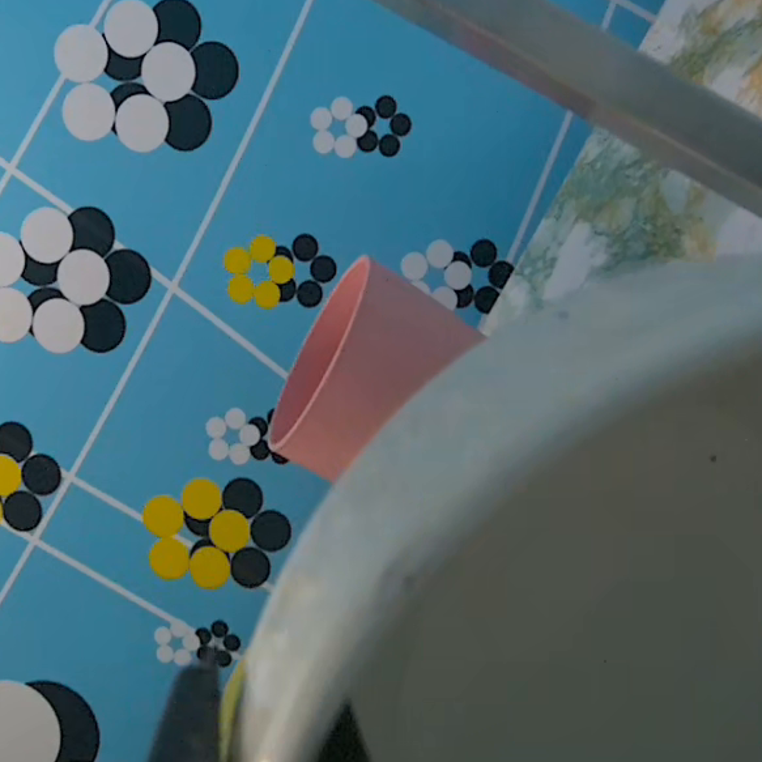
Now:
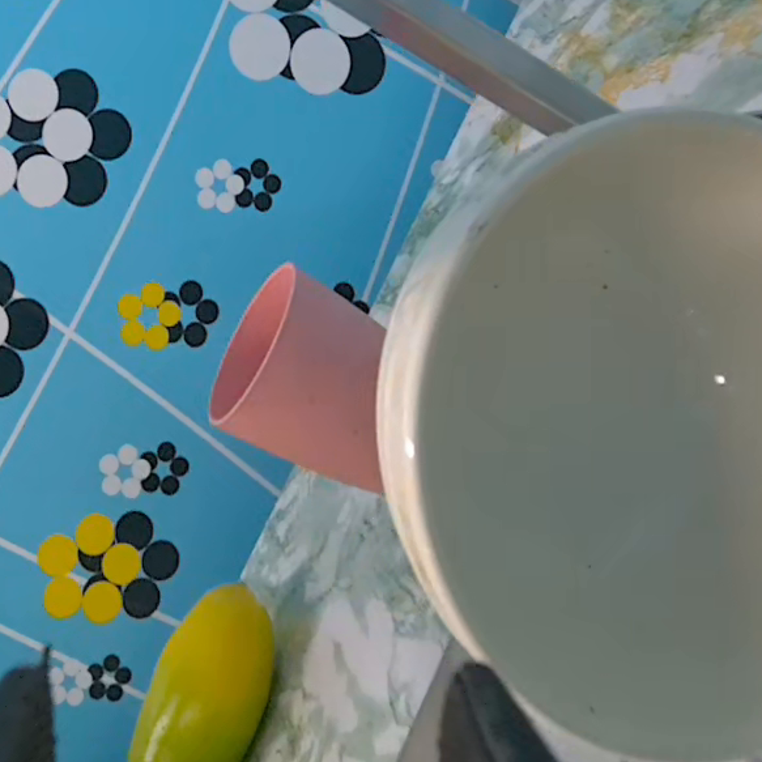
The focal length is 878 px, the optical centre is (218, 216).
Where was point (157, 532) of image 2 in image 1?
[267, 501]
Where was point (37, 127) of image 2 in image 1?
[135, 64]
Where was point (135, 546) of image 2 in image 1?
[243, 514]
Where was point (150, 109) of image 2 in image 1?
[260, 41]
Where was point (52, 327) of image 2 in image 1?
[155, 281]
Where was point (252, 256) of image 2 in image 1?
[375, 209]
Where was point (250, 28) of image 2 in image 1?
out of view
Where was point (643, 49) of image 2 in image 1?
out of view
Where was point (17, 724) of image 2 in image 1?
on the gripper
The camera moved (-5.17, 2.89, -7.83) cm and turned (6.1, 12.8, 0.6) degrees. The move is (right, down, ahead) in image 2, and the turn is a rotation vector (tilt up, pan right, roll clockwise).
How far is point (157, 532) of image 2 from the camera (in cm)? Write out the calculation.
Same point in image 1: (267, 501)
Lens distortion: small, but non-square pixels can throw off triangulation
Estimated depth ≈ 66.1 cm
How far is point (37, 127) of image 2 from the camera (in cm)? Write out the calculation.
Same point in image 1: (135, 64)
Lens distortion: small, but non-square pixels can throw off triangulation
Estimated depth ≈ 64.2 cm
